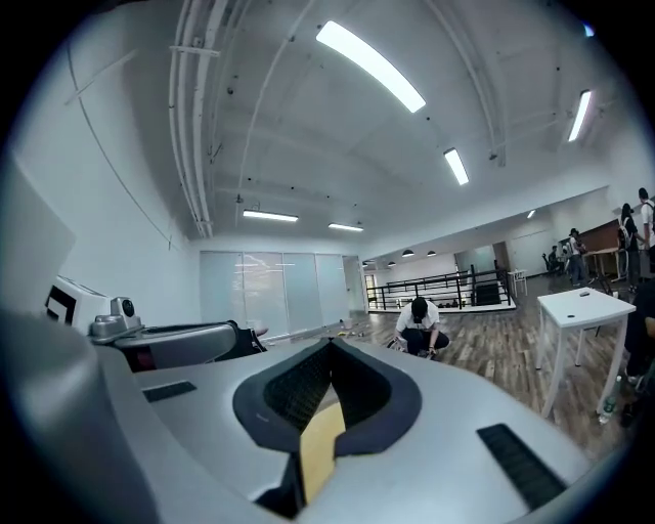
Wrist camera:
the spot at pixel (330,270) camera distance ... 513.6 cm
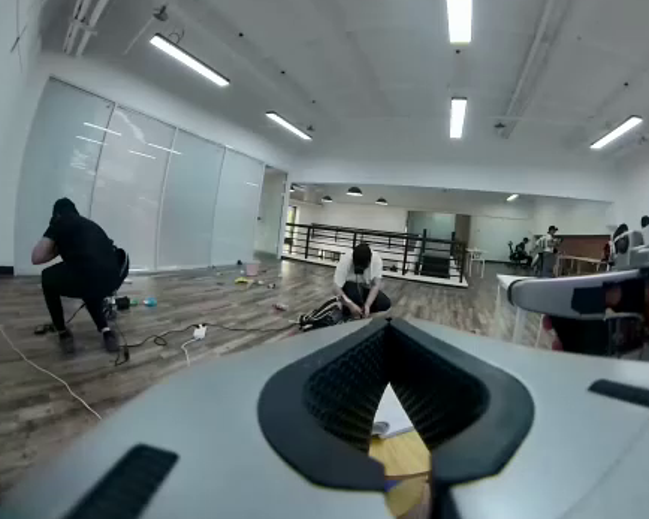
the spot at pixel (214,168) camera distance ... 403.4 cm
